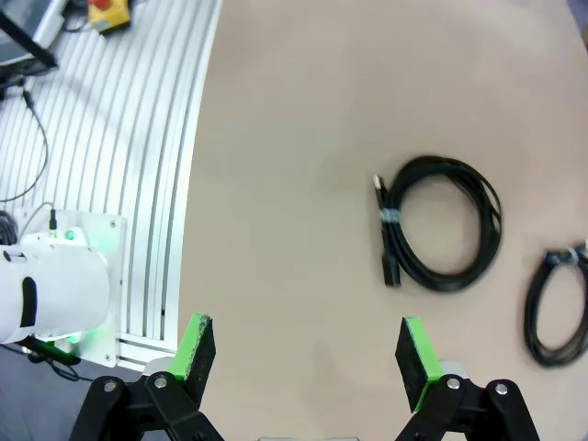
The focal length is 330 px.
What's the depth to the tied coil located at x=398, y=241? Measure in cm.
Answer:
30.3
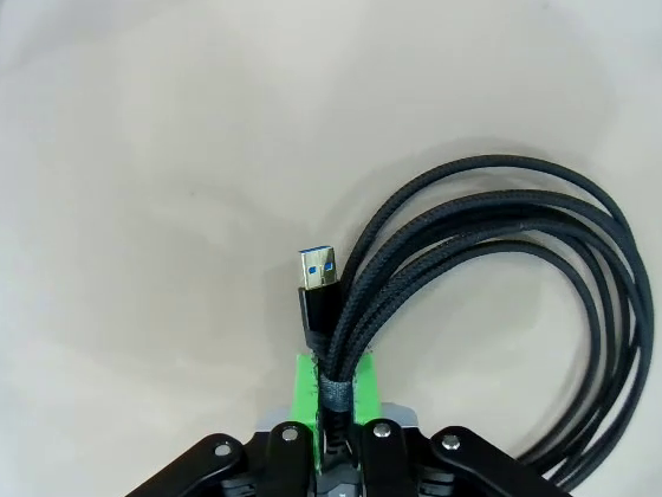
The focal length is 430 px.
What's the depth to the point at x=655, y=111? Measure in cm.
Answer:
14.3
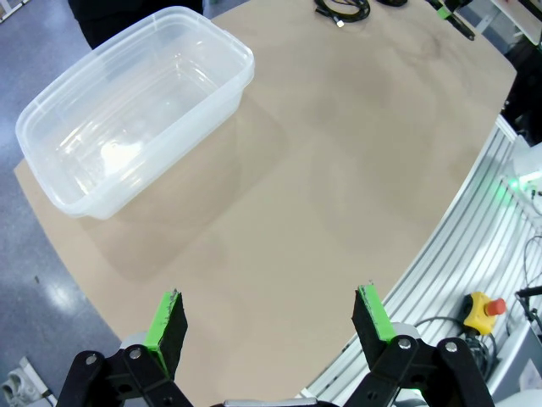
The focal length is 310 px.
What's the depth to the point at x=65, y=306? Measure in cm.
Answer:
114.3
